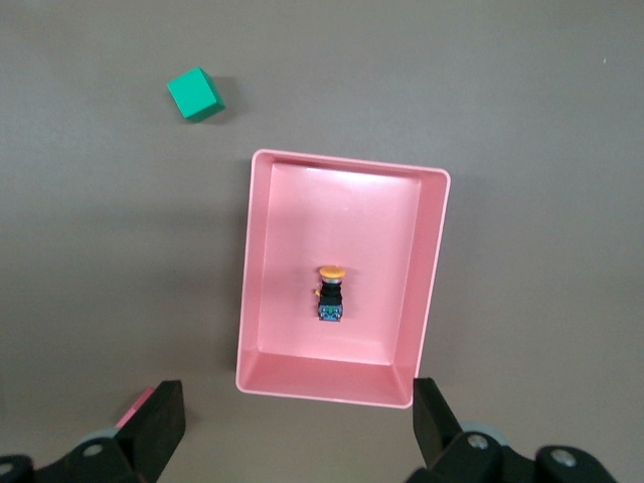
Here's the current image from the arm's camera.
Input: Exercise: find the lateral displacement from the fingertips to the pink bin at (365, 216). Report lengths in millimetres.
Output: About 76 mm right, I think.
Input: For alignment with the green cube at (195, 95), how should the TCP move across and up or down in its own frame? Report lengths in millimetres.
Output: Aligning the claw with the green cube at (195, 95) in gripper coordinates takes 152 mm left and 211 mm up.
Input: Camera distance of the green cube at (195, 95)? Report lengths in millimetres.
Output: Roughly 502 mm.
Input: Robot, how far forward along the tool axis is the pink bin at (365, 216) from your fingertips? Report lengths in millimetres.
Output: Still 422 mm.
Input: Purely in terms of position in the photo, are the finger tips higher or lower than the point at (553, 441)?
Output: The finger tips are higher in the photo.
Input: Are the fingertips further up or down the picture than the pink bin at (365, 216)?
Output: In the picture, the fingertips appear further down.
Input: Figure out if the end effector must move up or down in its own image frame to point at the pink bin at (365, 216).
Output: Shift up, then it points at the pink bin at (365, 216).
